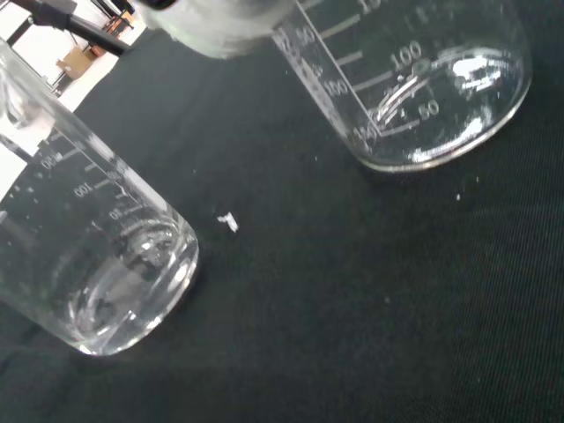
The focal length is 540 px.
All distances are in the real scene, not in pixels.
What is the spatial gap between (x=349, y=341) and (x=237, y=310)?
4.9cm

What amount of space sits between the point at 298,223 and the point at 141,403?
3.11 inches

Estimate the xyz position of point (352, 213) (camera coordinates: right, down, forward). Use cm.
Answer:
(2.2, 0.0, 17.9)

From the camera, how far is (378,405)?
0.409 feet

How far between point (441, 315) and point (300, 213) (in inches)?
3.02

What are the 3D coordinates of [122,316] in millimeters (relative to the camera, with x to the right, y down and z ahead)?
(-60, 39, 199)

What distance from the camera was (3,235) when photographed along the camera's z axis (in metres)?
0.181

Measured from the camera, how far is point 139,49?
59.7cm

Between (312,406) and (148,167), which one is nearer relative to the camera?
(312,406)

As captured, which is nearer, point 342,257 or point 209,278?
point 342,257

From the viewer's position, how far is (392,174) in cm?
18.1

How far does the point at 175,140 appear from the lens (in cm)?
32.7

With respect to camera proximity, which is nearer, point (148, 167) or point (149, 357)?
point (149, 357)

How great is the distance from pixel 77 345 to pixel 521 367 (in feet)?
0.513

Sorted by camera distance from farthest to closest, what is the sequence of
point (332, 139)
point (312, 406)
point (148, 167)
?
point (148, 167) > point (332, 139) > point (312, 406)

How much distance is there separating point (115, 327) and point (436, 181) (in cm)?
12.5

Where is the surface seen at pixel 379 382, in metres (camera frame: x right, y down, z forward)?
(0.023, 0.040, 0.129)

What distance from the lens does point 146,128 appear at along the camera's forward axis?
37.8 cm

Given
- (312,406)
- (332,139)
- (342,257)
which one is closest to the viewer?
(312,406)

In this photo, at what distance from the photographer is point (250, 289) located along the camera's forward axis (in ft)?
0.599

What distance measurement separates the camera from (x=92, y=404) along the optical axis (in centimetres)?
19.0

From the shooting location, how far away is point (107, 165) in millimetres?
198
